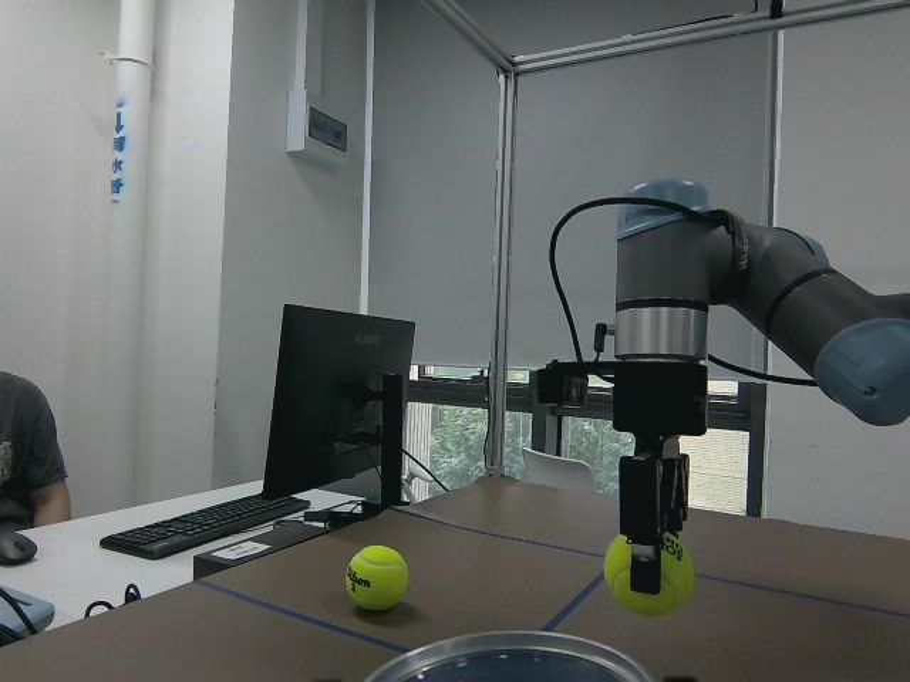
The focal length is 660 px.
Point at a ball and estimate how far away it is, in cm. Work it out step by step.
Pixel: (377, 569)
Opposite edges: (377, 546), (377, 610)
Size in pixels = 610 - 546 = 64 px
Physical size: about 6.6 cm
Distance = focal length * physical size / size in pixels = 660 * 6.6 / 64 = 68.1 cm
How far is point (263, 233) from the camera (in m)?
2.569
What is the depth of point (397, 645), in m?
0.642
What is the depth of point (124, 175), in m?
2.426
